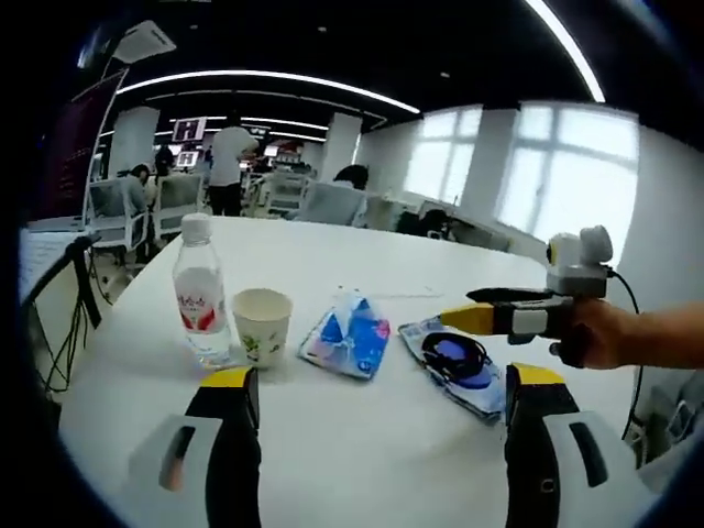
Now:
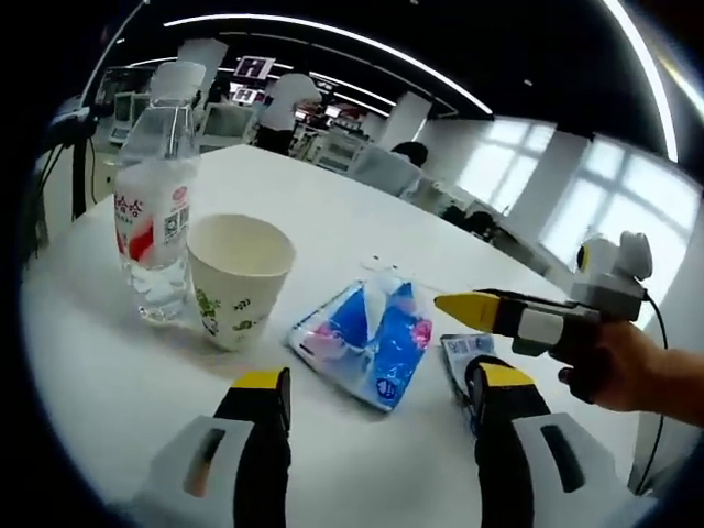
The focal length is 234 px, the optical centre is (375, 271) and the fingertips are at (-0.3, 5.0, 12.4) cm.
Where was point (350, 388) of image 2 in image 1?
[342, 370]
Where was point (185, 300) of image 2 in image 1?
[231, 347]
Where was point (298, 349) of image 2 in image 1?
[306, 356]
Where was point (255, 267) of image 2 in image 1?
[273, 314]
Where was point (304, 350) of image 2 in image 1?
[310, 355]
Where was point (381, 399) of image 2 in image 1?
[362, 372]
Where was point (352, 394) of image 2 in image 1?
[343, 373]
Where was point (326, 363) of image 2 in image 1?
[325, 360]
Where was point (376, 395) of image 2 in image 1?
[359, 370]
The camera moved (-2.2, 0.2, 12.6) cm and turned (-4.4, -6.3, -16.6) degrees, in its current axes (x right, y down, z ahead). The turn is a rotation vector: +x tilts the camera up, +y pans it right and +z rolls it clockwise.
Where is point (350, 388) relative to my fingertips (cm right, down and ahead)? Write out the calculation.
Match in image 1: (342, 370)
Lens distortion: small
Without the rotation = (342, 370) rotated by (4.4, 6.3, 16.6) degrees = (345, 339)
Parallax in y = 339 - 388 = -49 px
Pixels from centre = 339 - 271 = 68 px
Depth = (focal length * move down - pixels from centre * move ahead) / parallax = (234 * 0.2 - 68 * 12.6) / (-49) = (46.8 - 856.8) / (-49) = -810 / (-49) = 16.5 cm
Right of the camera: about -2.0 cm
Down from the camera: about 9.1 cm
From the fingertips = (right, down, depth) - fingertips = (-2.0, 9.1, 16.5) - (-0.3, 5.0, 12.4) = (-1.7, 4.1, 4.1) cm
Between the fingers? no
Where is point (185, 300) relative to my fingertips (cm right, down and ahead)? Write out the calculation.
Match in image 1: (231, 347)
Lens distortion: too large to triangulate
Estimated depth: about 14.3 cm
Right of the camera: about -15.6 cm
Down from the camera: about 2.4 cm
From the fingertips = (right, down, depth) - fingertips = (-15.6, 2.4, 14.3) - (-0.3, 5.0, 12.4) = (-15.3, -2.6, 1.9) cm
Between the fingers? no
